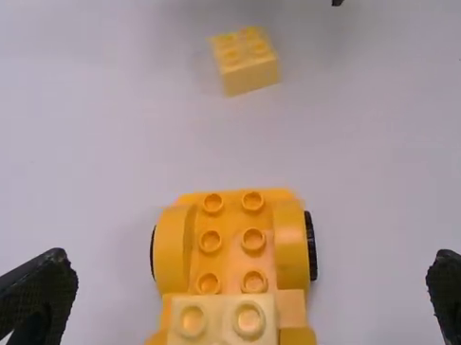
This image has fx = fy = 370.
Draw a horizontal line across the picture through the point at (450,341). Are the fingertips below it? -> No.
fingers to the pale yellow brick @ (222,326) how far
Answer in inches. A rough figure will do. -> The pale yellow brick @ (222,326) lies roughly 1 in from the fingertips.
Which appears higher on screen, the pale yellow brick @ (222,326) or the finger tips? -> The finger tips are higher in the picture.
